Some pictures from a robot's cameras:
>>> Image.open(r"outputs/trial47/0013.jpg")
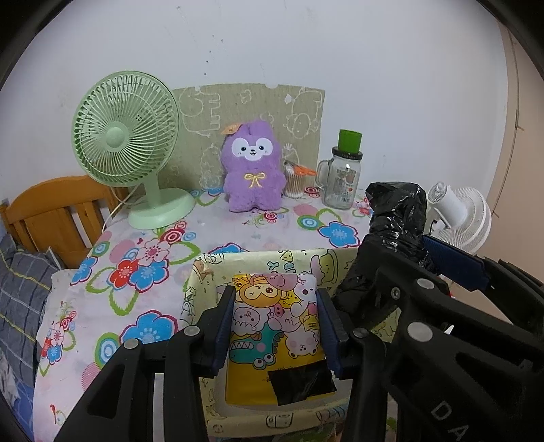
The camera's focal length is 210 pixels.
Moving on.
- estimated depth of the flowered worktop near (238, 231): 40.5 cm
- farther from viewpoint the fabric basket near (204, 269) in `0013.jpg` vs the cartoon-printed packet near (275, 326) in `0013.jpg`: The fabric basket
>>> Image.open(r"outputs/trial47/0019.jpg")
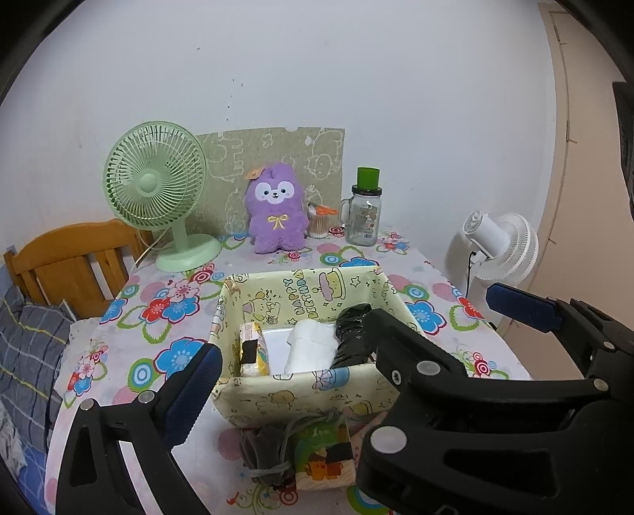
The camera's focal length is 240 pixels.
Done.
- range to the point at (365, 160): 62.2 cm
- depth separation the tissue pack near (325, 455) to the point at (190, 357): 12.0 cm
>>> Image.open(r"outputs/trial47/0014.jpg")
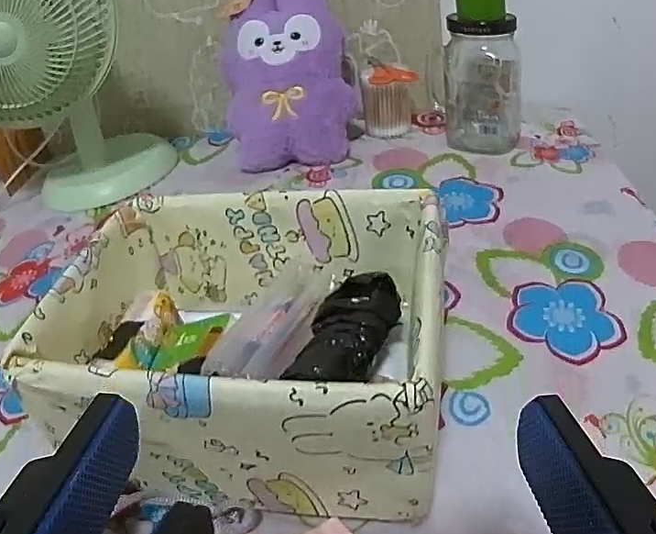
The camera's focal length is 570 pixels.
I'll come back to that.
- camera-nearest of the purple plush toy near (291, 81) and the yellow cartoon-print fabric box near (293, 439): The yellow cartoon-print fabric box
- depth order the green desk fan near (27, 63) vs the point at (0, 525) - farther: The green desk fan near (27, 63)
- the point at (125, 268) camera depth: 34.0 cm
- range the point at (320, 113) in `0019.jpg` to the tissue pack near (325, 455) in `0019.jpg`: 68.2 cm
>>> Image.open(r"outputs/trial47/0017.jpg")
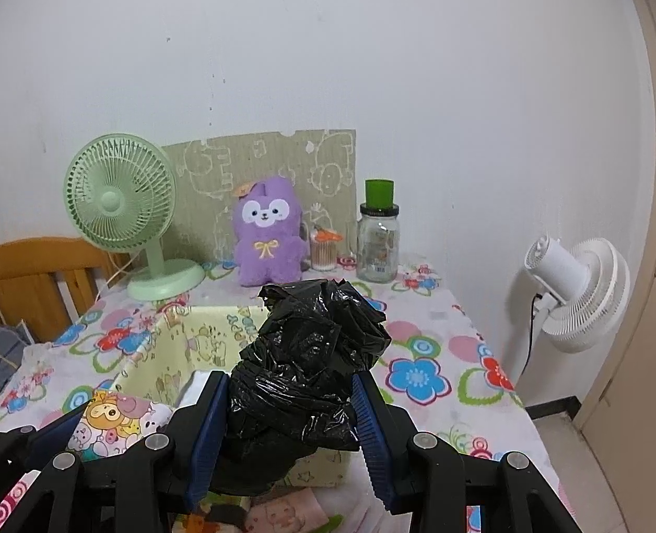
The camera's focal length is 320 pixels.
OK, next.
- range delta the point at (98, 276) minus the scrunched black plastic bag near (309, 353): 61.0 cm
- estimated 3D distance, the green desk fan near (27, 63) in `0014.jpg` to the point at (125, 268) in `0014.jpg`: 27.2 cm
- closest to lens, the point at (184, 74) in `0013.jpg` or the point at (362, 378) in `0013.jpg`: The point at (362, 378) in `0013.jpg`
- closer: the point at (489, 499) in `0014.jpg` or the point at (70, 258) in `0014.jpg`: The point at (489, 499) in `0014.jpg`
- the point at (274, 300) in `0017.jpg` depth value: 12.7 cm
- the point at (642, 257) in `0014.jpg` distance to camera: 39.8 cm
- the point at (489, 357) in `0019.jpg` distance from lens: 29.1 cm
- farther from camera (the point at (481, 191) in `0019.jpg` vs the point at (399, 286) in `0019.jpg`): The point at (481, 191) in `0019.jpg`
